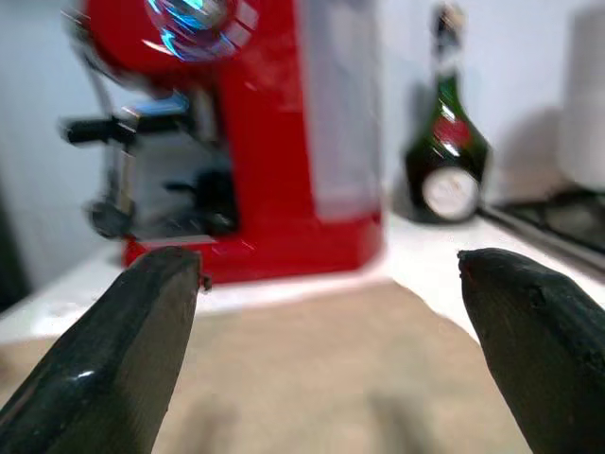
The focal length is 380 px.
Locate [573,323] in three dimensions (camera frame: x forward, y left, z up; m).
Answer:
(0.062, -0.044, -0.016)

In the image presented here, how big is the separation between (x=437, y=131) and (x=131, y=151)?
1.041ft

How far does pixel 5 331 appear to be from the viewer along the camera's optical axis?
0.293 metres

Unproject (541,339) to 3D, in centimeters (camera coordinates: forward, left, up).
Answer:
(6.7, -4.3, -2.1)

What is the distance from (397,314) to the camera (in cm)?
25.7

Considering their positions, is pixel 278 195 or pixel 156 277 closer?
pixel 156 277

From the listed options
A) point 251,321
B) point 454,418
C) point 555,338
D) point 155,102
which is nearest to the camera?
point 555,338

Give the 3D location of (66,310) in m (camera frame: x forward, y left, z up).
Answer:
(0.315, 0.196, -0.073)

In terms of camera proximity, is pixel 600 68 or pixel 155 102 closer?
pixel 600 68

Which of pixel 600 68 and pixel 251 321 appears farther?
pixel 600 68

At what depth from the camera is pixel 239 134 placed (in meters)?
0.310

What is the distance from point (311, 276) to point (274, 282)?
0.033 metres

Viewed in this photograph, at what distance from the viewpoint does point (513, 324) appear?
7.6 centimetres

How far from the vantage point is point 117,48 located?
28.8 centimetres

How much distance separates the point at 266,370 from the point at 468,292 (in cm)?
14.4

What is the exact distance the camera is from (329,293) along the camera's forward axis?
299mm

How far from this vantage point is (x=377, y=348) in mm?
219

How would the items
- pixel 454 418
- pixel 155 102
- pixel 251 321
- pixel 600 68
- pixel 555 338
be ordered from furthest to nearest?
pixel 155 102 → pixel 600 68 → pixel 251 321 → pixel 454 418 → pixel 555 338

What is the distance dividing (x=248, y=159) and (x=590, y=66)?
1.039ft

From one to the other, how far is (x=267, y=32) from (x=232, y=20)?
2.8 centimetres

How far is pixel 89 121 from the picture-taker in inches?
15.38

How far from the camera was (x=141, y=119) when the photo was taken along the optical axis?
15.17 inches

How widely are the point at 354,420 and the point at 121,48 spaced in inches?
11.72
